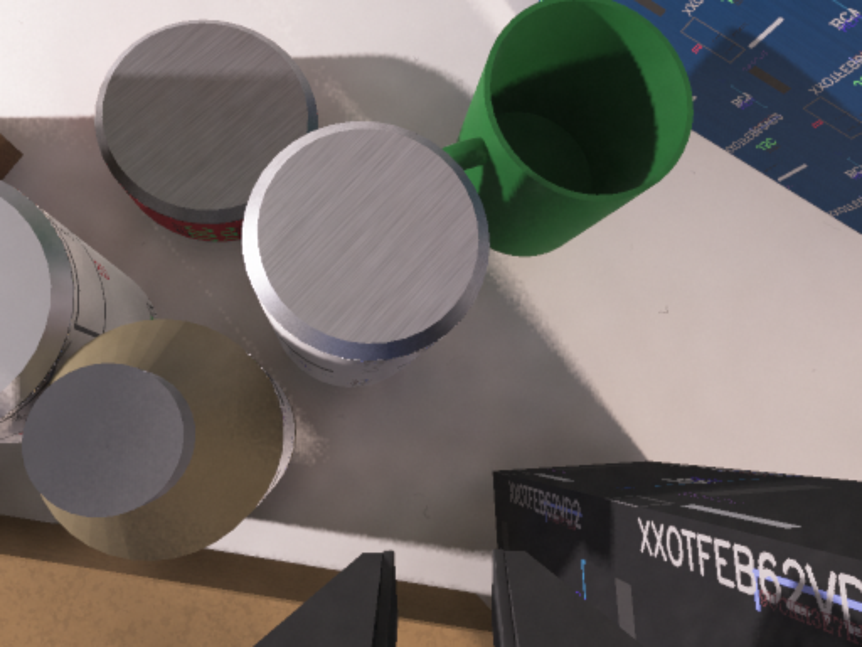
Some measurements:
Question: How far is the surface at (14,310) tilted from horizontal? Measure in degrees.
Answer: 0

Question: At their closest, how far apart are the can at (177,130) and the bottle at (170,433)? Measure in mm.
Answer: 49

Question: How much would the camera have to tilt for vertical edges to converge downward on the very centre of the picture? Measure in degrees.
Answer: 12

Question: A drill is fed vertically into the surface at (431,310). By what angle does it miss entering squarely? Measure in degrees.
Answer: 1

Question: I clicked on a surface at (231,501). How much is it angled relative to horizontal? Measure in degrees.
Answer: 59

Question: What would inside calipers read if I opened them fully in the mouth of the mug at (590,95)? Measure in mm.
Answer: 71

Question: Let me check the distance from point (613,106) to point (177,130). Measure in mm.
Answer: 175

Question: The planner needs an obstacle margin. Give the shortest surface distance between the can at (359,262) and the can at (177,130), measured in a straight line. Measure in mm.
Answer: 16

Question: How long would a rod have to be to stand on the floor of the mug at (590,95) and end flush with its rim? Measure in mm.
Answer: 81

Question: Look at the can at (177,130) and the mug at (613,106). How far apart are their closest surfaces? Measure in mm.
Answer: 37

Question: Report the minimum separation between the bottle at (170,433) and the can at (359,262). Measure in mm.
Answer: 11

